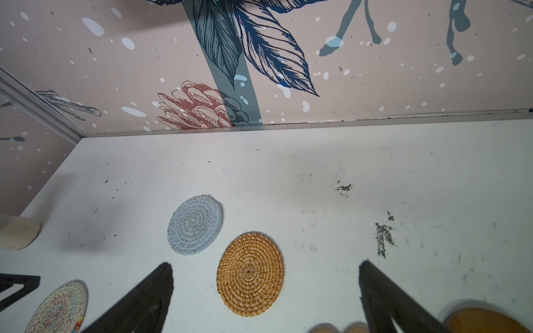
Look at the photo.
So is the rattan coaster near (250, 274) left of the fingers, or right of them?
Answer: left
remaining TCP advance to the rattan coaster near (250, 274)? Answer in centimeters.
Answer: 12.6cm
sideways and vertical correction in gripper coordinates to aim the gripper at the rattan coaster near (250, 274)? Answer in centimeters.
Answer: left 2.4cm, down 18.5cm
